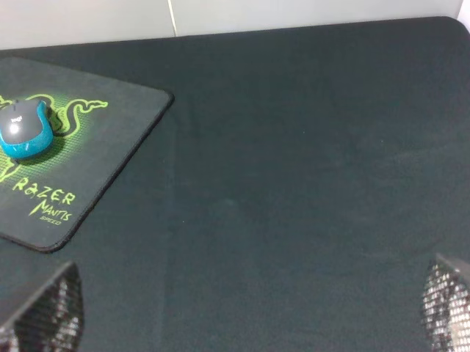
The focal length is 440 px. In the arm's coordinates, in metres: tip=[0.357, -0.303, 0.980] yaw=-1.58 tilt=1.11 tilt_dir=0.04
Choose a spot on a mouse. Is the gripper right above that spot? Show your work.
Mouse: pixel (26, 128)
Spot straight below the gripper: below the image
Offset right in the image ≈ -0.245 m
Offset up in the image ≈ 0.301 m
Image right, in the arm's axes = (cos(yaw), sin(yaw)) = (cos(-1.58), sin(-1.58)) = (-0.009, -1.000)
Image up, in the arm's axes = (-sin(yaw), cos(yaw)) = (1.000, -0.009)
Move = offset right × image right + offset up × image up = -0.245 × (-0.009, -1.000) + 0.301 × (1.000, -0.009) = (0.303, 0.242) m
Goal = tip + move = (0.357, -0.303) + (0.303, 0.242) = (0.660, -0.061) m
Distance to move = √(0.303² + 0.242²) = 0.388 m
Lined up (within 0.02 m)? 0.388 ≥ 0.02, so no
